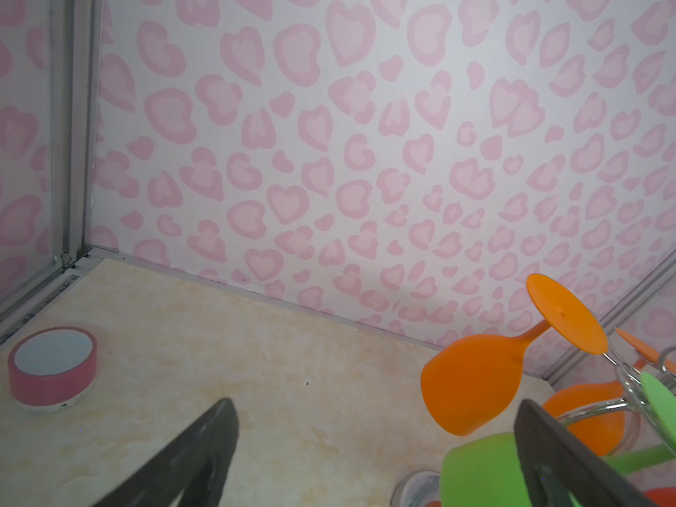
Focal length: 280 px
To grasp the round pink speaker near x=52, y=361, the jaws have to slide left.
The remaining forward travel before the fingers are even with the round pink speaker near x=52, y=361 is fifteen centimetres.
